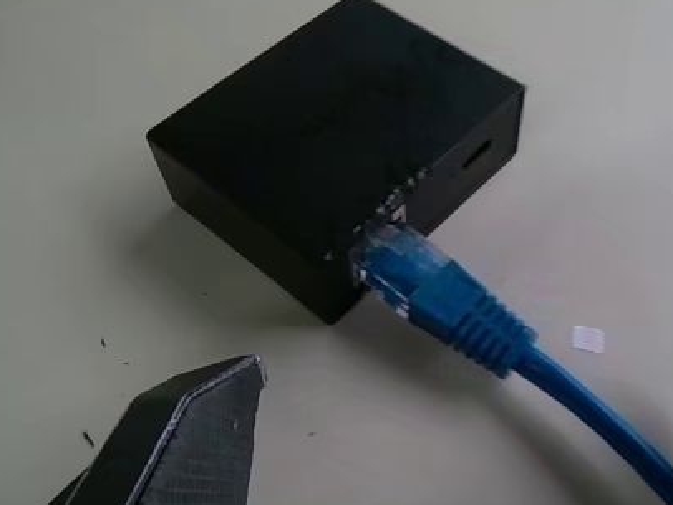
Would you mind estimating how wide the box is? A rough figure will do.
Roughly 6cm
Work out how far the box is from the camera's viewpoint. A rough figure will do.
Roughly 13cm
